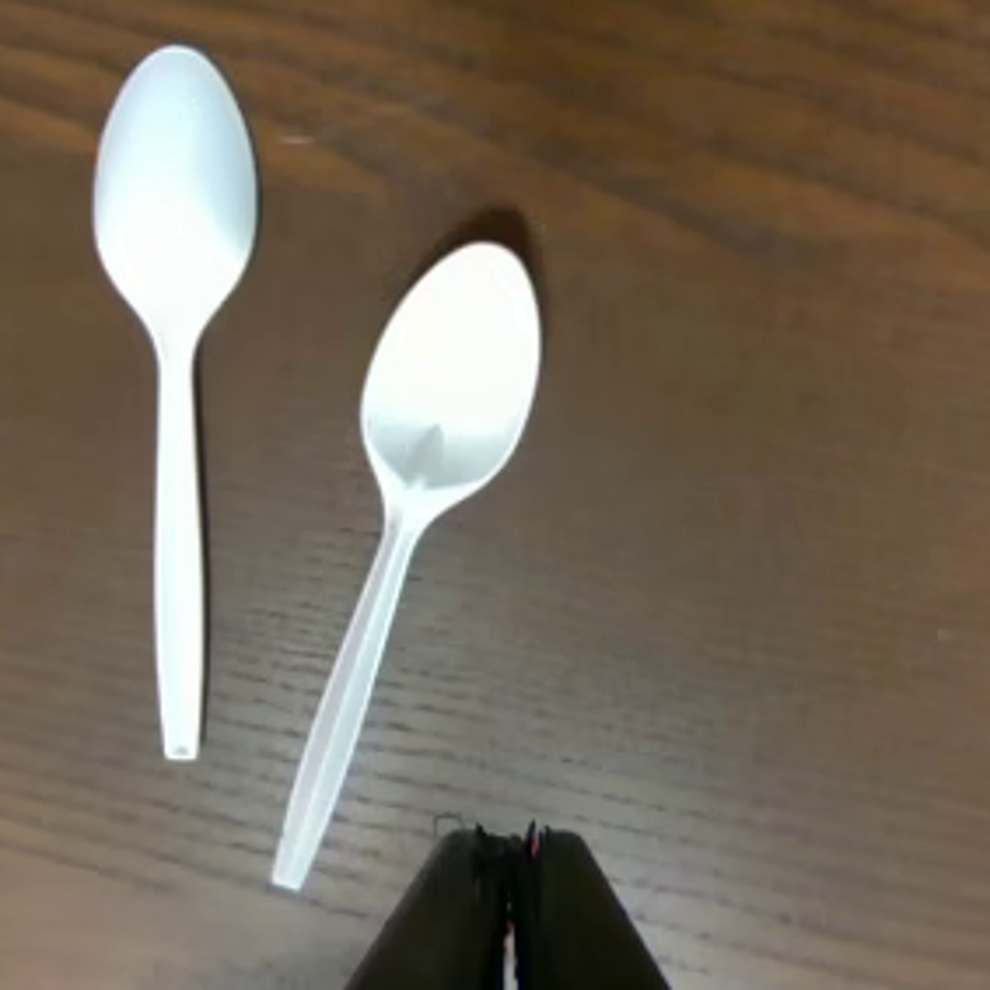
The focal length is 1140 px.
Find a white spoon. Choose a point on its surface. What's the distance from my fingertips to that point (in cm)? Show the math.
Where the fingertips would meet: pixel (487, 891), depth ≈ 9.5 cm
White spoon: pixel (176, 173), depth ≈ 25.6 cm
Ahead = object depth - fingertip depth = 25.6 - 9.5 = 16.1 cm
Right of the fingertips ≈ -7.2 cm
Down from the fingertips ≈ -10.5 cm
Straight-line distance = sqrt(ahead^2 + right^2 + down^2) = sqrt(16.1^2 + (-7.2)^2 + (-10.5)^2) = 20.5 cm
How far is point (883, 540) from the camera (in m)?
0.276
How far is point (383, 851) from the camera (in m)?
0.289
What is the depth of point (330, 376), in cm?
27.0
